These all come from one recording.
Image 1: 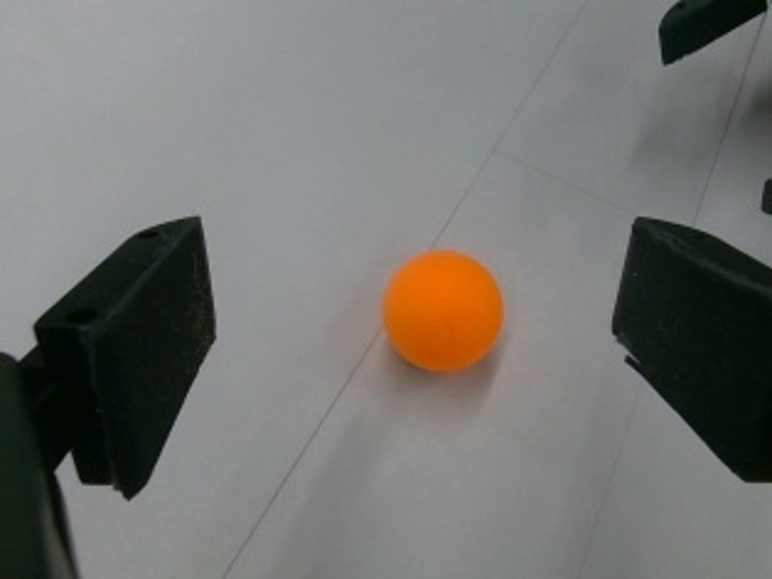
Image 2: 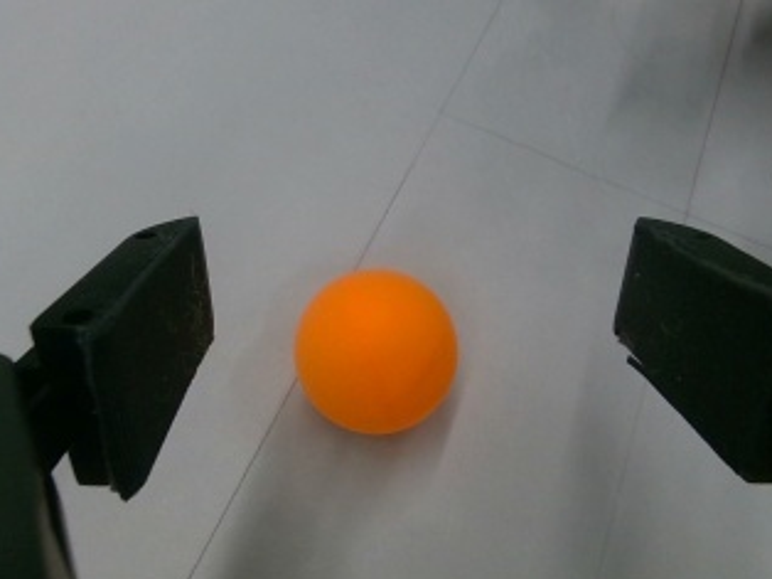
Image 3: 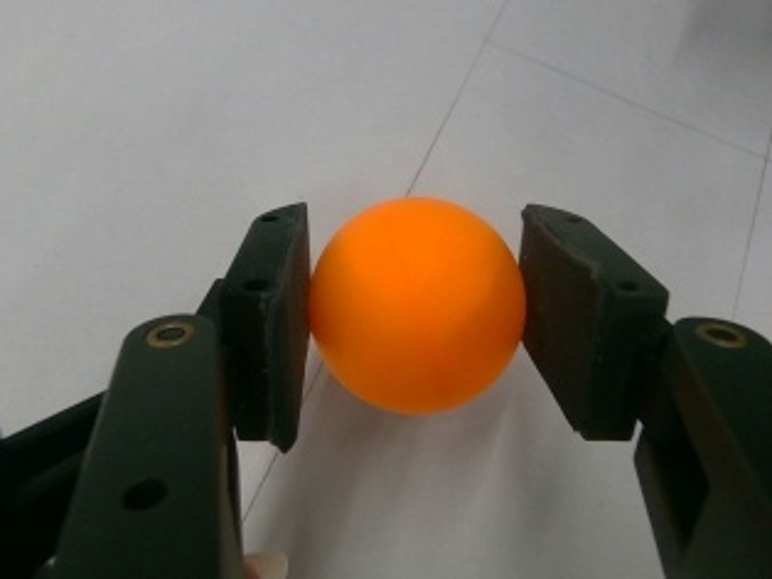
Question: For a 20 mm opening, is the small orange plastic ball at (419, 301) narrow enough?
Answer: No

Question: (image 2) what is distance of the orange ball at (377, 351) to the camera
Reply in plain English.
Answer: About 115 mm from the camera.

